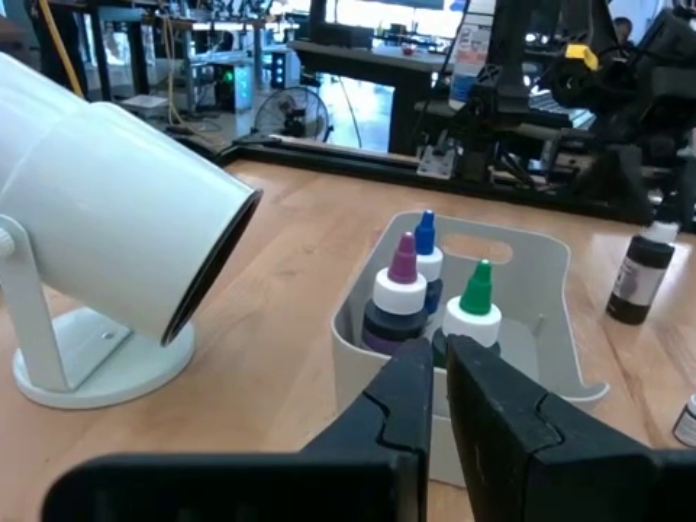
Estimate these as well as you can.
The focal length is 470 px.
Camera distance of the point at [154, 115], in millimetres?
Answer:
It's 4370 millimetres away.
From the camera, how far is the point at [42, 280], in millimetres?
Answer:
The camera is 255 millimetres from the point at [42, 280].
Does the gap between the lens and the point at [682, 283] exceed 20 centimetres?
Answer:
yes
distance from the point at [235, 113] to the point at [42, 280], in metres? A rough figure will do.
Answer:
Approximately 4.63 metres.
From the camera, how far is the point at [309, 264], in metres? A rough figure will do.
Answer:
Approximately 0.47 metres.
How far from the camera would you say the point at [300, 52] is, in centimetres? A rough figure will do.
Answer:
Depth: 125 centimetres.
